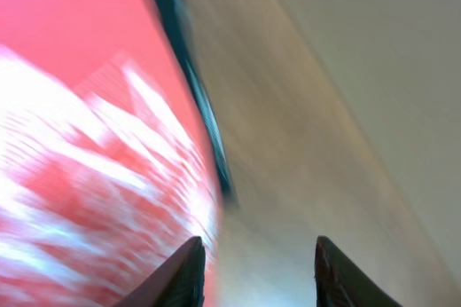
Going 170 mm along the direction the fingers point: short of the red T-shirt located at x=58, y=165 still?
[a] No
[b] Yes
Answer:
[a]
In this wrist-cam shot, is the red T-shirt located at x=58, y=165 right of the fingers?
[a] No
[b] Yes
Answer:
[a]
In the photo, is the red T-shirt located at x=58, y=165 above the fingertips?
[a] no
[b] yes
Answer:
[b]
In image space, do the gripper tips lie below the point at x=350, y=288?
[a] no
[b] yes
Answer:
[a]
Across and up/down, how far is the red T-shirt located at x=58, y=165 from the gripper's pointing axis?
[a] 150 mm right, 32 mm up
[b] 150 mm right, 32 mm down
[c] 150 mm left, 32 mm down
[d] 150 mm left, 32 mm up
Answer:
[c]
